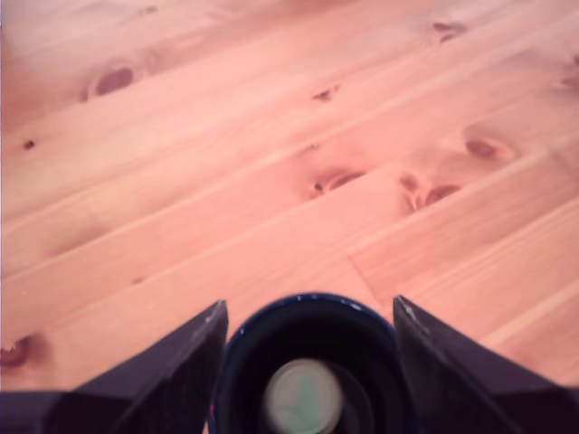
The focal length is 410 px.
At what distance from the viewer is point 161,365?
0.087m

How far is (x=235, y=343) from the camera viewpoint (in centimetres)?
16.5

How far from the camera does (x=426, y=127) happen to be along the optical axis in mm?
342

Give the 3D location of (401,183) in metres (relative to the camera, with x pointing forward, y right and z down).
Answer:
(0.315, 0.084, -0.029)

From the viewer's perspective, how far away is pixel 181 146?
342 mm

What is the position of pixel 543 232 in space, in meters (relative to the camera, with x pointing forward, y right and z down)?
(0.290, 0.177, 0.008)

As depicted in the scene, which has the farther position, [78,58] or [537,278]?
[78,58]

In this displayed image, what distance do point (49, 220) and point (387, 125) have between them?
0.278 meters

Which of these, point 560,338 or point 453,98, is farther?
point 453,98

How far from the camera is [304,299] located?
0.564 feet

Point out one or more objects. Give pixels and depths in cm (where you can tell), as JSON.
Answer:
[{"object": "pale sage-green capsule", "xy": [304, 398]}, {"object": "cup", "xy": [252, 362], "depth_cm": 18.6}]

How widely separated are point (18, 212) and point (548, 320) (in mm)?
382

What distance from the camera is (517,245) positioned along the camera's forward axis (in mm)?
286

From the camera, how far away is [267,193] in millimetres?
315

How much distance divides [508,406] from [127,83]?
39.9 cm

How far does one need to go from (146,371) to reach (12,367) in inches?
9.22

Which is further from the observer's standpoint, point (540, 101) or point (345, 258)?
point (540, 101)

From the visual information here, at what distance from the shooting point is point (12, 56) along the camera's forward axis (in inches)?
16.00
